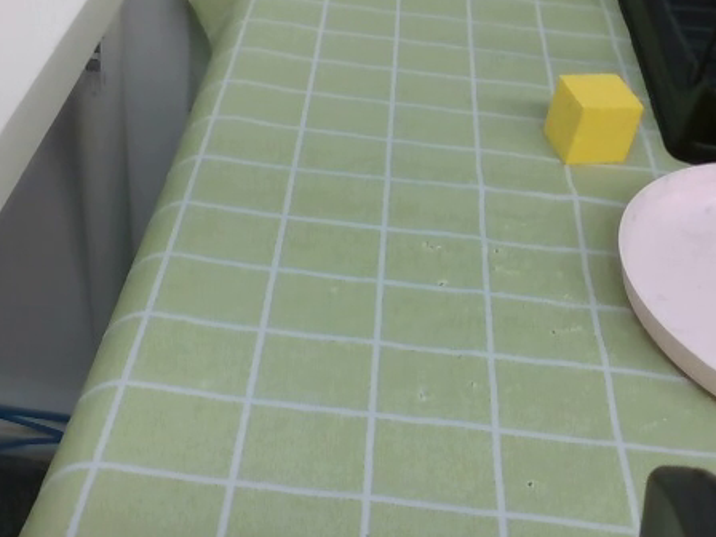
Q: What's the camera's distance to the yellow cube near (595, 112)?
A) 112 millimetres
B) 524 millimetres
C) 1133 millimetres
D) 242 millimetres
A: B) 524 millimetres
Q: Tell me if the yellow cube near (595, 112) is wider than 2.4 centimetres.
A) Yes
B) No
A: A) Yes
